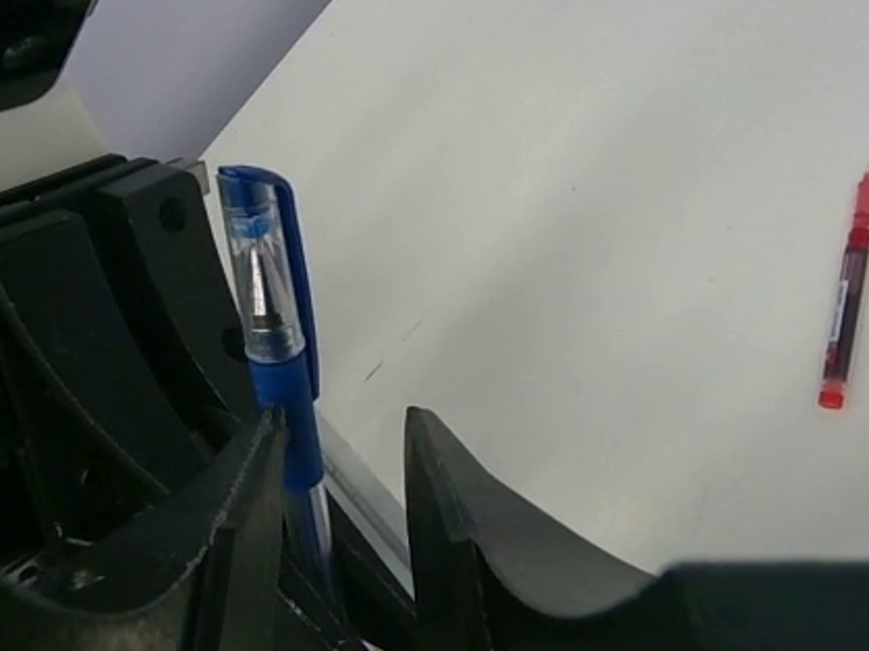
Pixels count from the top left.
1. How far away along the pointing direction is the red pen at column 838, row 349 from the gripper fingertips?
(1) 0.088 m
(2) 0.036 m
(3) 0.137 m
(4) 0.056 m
3
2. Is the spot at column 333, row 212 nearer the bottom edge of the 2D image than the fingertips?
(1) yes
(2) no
2
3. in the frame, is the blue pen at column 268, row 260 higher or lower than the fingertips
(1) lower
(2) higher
2
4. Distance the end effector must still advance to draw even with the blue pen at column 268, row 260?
0.012 m
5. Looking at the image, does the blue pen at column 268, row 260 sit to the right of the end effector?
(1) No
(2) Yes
1
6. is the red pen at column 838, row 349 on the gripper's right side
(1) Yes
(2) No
1
